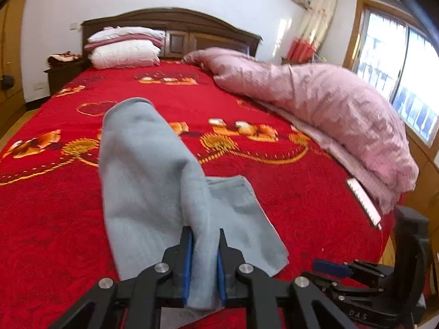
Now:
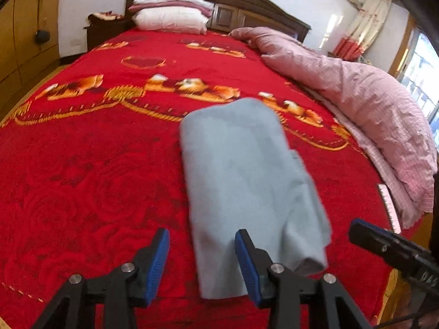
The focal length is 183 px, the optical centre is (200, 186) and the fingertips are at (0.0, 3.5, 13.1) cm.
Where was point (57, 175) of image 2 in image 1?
[31, 237]
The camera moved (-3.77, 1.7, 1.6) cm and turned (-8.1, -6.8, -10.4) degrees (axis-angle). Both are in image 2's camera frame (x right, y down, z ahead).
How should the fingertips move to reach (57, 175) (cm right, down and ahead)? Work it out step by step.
Same point in image 1: (31, 237)
Lens distortion: too large to triangulate
Depth ≈ 17.2 cm
Right of the camera ≈ -17.5 cm
Down from the camera ≈ -1.4 cm
From the fingertips = (right, down, depth) − fingertips = (-17.5, -1.4, 17.2) − (0.0, 3.5, 13.1) = (-17.5, -4.9, 4.1) cm
Would the fingertips close on that exact spot? no
